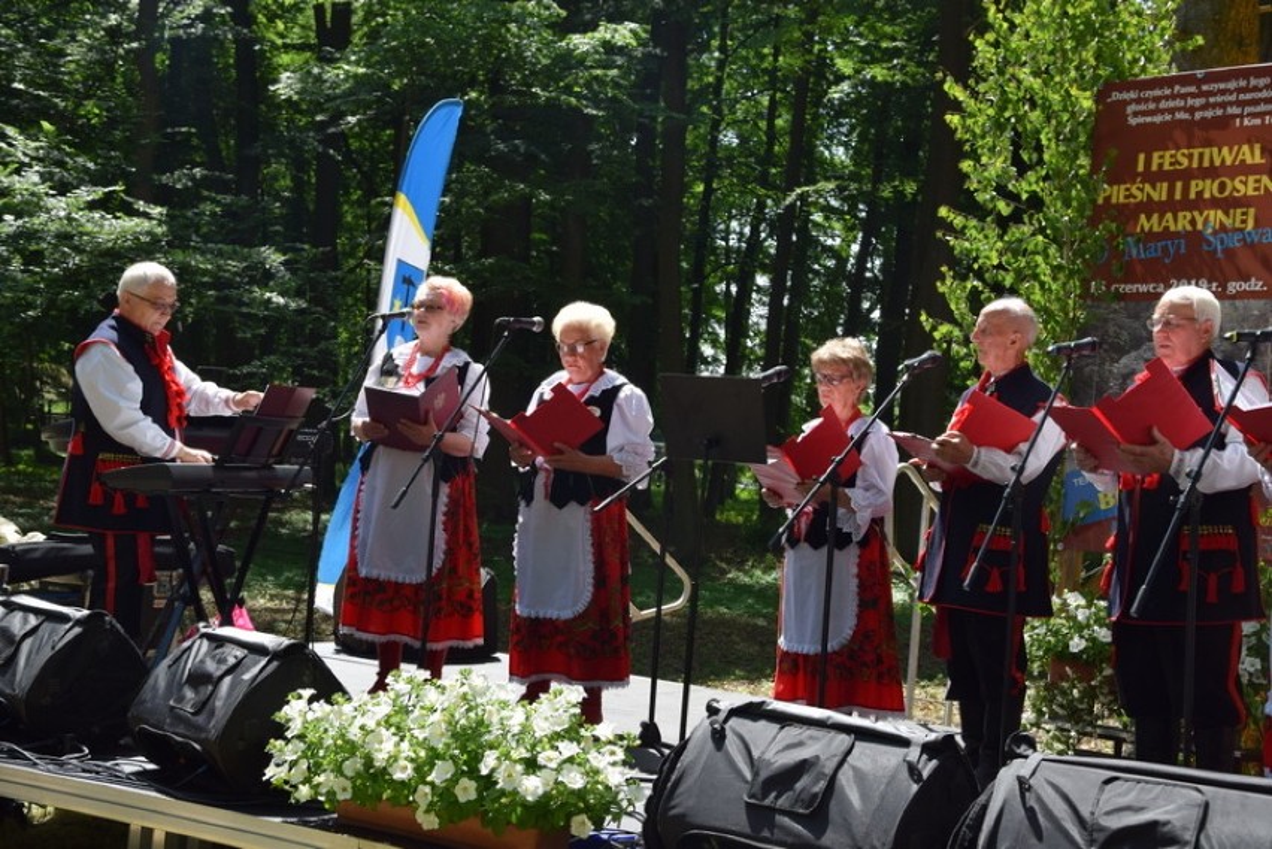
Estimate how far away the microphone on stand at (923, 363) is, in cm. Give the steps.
Edge pixels: (900, 371), (941, 353)
True size: about 12.7 cm
Size in pixels = sqrt((941 - 900)^2 + (371 - 353)^2) = 45 px
Focal length: about 1510 px
Distance = focal length * true size / size in pixels = 1510 * 12.7 / 45 = 426.2 cm
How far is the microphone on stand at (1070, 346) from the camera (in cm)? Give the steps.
Edge pixels: (1048, 353), (1100, 343)
True size: about 14.4 cm
Size in pixels = sqrt((1100 - 1048)^2 + (353 - 343)^2) = 53 px
Distance = focal length * true size / size in pixels = 1510 * 14.4 / 53 = 410.3 cm
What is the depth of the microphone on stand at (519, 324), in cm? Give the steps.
Edge pixels: (494, 324), (545, 324)
True size: about 16.7 cm
Size in pixels = 545 - 494 = 51 px
Distance = focal length * true size / size in pixels = 1510 * 16.7 / 51 = 494.5 cm
